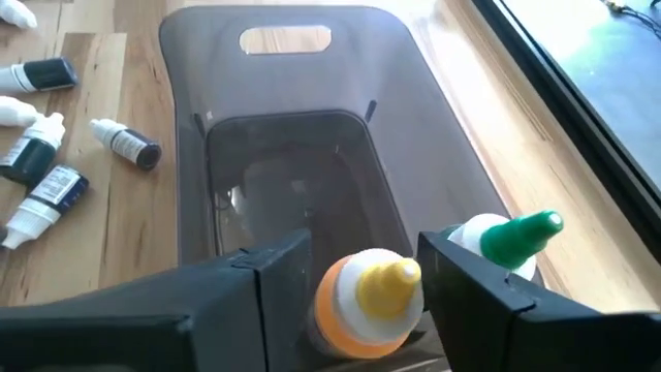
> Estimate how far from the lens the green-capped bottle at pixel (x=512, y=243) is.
10.1 cm
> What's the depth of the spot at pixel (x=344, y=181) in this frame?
23.3 cm
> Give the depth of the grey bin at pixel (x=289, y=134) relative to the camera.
24.5 cm
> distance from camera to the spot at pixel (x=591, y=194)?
26.4 cm
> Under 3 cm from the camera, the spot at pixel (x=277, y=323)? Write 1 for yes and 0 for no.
0
